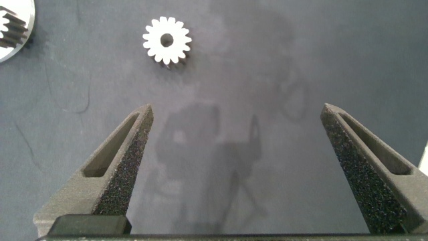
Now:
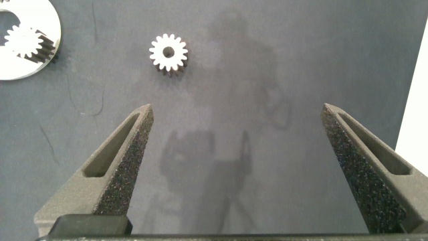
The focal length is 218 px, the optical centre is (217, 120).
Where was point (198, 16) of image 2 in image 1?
out of view
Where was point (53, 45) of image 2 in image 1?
[25, 26]
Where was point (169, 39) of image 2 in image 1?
[168, 24]
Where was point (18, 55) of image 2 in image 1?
out of view
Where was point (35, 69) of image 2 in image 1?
[4, 56]
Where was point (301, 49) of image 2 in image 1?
[326, 40]
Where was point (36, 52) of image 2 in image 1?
[2, 36]
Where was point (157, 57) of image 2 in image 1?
[152, 46]
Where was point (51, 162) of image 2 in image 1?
[31, 165]
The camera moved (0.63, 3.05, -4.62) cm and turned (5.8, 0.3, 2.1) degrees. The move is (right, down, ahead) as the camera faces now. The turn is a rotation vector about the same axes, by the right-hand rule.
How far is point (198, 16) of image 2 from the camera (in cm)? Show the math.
Match in image 1: out of view, so can't triangulate
Depth by eye ≈ 32.5 cm
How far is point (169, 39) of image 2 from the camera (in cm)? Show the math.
Match in image 1: (168, 24)
Lens distortion: small
With the camera's turn undone = (168, 24) rotated by (-5.8, -0.3, -2.1) degrees = (166, 51)
Disparity in y = 51 - 39 = 12 px
Pixels from centre = 51 - 120 = -69 px
Depth = (focal length * move down - pixels from centre * move ahead) / disparity = (218 * 3.05 - (-69) * (-4.62)) / 12 = (664.9 - 318.78) / 12 = 346.12 / 12 = 28.8 cm
